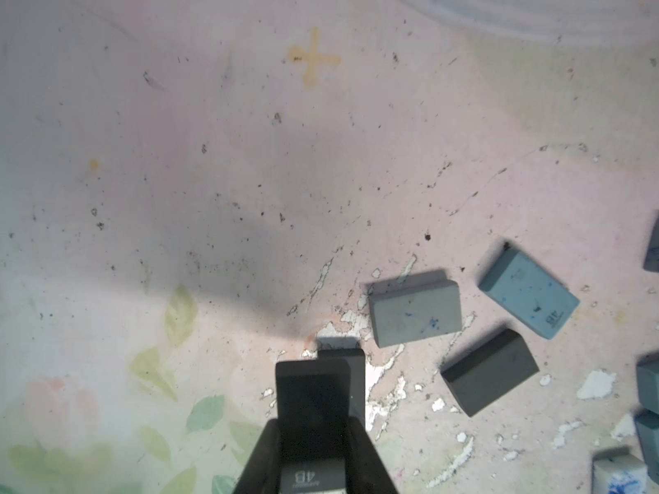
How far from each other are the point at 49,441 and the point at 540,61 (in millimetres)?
305

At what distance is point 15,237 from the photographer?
120 millimetres

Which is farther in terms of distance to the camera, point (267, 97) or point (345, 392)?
point (267, 97)

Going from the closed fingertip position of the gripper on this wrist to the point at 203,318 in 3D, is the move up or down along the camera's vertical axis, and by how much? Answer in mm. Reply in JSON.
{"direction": "up", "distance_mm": 22}

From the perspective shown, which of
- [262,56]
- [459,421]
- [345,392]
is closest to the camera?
[345,392]

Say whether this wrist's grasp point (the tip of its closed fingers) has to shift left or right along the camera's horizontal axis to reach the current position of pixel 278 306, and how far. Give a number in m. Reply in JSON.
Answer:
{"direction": "left", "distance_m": 0.021}

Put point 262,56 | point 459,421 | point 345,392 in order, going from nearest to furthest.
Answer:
point 345,392, point 262,56, point 459,421

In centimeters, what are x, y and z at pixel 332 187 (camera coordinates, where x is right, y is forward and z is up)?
(0.1, 13.6, 2.6)

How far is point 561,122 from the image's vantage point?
147mm

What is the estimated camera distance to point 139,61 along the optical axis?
4.75 inches

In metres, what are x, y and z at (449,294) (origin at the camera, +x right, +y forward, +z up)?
(0.059, 0.139, -0.022)

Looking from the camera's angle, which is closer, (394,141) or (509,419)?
(394,141)

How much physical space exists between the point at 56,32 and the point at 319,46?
111mm

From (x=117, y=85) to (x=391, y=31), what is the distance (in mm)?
124

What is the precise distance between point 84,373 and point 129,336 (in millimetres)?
31

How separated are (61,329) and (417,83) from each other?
20.4 cm

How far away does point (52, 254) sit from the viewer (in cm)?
12.3

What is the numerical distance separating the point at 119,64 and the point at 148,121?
0.94 inches

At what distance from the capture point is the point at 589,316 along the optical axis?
0.525 feet

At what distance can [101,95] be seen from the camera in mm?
120

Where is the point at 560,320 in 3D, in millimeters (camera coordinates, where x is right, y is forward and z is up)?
(119, 148, -36)

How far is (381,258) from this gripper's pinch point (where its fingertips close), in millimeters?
78

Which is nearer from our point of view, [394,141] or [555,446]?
[394,141]

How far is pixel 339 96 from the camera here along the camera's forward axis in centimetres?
13.2

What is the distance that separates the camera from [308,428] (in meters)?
0.08

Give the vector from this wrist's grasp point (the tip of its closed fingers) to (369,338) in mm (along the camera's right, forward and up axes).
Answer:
(26, 55, 10)

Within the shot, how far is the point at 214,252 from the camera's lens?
132mm
